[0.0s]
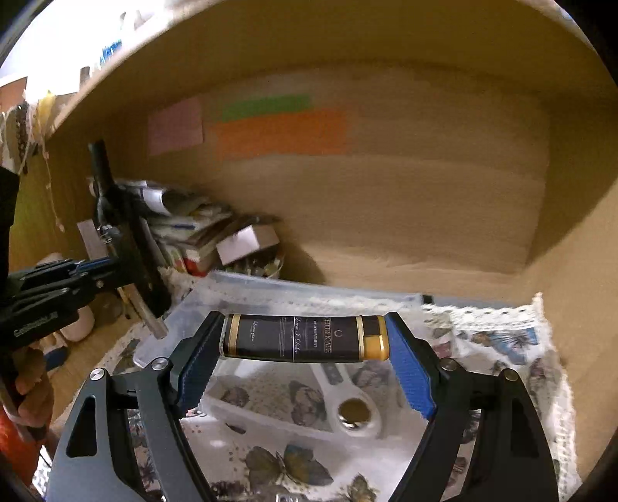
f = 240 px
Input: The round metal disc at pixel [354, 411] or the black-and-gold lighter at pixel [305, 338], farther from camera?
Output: round metal disc
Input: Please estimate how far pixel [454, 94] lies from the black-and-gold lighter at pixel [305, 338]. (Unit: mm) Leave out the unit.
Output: 325
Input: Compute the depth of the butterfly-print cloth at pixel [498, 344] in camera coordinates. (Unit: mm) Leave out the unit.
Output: 222
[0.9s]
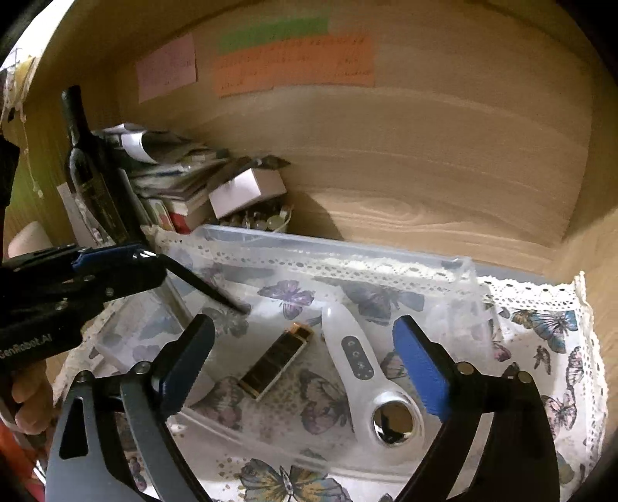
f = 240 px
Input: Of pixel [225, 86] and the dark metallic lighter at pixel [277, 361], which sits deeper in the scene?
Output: pixel [225, 86]
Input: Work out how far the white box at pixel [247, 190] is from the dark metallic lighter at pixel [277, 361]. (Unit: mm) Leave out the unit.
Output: 180
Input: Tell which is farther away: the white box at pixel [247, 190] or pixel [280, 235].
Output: white box at pixel [247, 190]
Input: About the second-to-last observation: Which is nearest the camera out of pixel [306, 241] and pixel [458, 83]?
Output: pixel [458, 83]
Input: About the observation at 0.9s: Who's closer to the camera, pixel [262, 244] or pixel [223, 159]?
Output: pixel [262, 244]
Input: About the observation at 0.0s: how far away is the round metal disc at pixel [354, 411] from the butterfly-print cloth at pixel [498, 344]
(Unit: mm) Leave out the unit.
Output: 226
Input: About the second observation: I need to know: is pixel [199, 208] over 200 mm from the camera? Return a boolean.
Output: true
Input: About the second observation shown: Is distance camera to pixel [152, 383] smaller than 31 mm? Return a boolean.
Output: false
